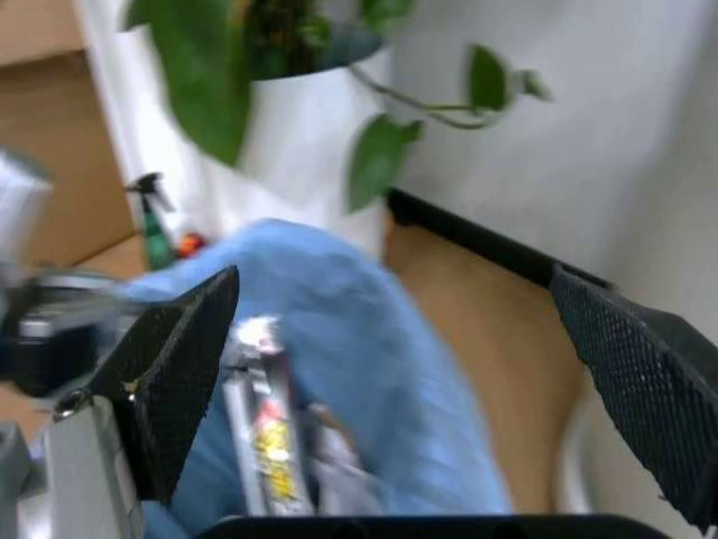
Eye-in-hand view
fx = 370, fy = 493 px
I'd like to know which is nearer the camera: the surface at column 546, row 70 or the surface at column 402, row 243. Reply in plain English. The surface at column 546, row 70, I think.
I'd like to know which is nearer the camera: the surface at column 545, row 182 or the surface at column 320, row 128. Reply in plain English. The surface at column 320, row 128, I think.
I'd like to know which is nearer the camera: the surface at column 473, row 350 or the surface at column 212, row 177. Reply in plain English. The surface at column 212, row 177, I think.
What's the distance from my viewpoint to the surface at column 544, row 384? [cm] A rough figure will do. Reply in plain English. 68 cm or so.
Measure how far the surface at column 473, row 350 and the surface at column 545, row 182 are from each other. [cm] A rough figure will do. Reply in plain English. About 33 cm, straight-line.
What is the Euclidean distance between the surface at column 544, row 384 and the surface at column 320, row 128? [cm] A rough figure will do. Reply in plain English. That's roughly 54 cm.
